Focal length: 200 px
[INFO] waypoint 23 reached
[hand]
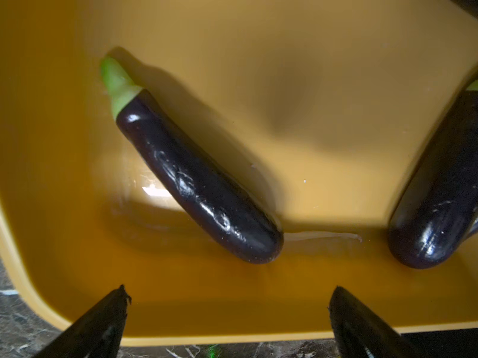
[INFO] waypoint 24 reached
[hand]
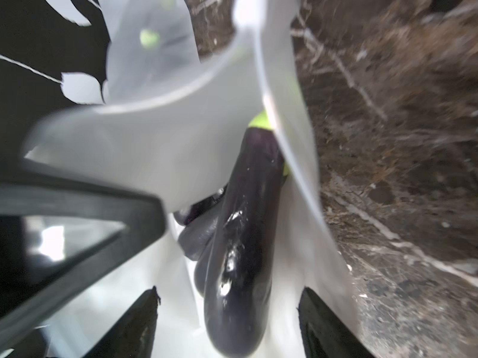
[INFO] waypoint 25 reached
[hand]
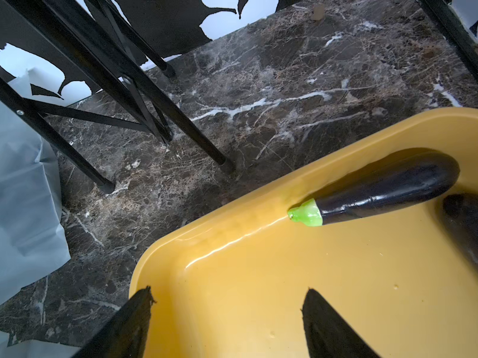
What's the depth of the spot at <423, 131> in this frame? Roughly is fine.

roughly 7 in

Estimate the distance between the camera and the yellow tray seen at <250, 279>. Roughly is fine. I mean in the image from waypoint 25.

roughly 9 in

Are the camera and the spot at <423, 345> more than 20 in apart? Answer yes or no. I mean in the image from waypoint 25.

no

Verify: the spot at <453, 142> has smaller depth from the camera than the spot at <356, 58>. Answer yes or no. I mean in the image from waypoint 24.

yes

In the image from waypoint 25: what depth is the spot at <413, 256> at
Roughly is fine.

roughly 9 in

